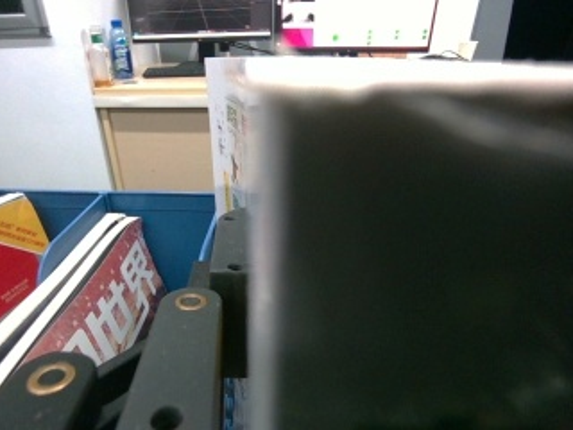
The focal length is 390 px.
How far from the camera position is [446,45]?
5.433 ft

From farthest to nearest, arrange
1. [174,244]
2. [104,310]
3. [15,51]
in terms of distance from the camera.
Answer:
1. [15,51]
2. [174,244]
3. [104,310]

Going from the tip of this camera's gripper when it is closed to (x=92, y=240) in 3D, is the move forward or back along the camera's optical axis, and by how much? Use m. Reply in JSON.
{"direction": "forward", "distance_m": 0.109}

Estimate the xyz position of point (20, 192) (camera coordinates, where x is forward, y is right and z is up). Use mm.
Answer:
(251, -183, 16)

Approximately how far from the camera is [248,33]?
1.575m

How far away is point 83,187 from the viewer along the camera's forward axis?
1.465 meters

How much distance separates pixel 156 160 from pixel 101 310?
52.04 inches

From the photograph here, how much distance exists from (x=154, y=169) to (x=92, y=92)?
0.344 metres

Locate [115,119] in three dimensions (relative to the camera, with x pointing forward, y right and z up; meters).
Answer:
(1.354, -0.620, 0.348)

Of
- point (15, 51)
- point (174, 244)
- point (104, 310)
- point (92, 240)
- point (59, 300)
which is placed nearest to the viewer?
point (59, 300)

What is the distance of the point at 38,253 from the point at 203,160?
1.197m

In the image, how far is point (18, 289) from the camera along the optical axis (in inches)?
9.57

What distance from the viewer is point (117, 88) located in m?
1.314

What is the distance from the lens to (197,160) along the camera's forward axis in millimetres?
1424

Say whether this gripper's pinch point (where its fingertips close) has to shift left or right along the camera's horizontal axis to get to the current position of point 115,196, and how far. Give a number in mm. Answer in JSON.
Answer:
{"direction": "left", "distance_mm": 113}

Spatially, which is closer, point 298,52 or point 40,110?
point 40,110

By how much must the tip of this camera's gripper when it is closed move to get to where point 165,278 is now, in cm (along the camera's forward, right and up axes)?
(16.8, -8.8, -4.1)

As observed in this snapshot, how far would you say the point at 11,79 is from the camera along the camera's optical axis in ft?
4.153

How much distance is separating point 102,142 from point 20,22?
45.1cm

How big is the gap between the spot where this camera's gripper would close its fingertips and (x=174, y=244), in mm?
174

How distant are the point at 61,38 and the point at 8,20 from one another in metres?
0.175

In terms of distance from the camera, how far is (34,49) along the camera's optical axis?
1.225m

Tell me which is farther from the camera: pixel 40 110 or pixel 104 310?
pixel 40 110

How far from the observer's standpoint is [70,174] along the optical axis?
1.439m

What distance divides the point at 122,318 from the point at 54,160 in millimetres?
1459

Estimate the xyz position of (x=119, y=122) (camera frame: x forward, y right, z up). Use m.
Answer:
(1.361, -0.610, 0.336)
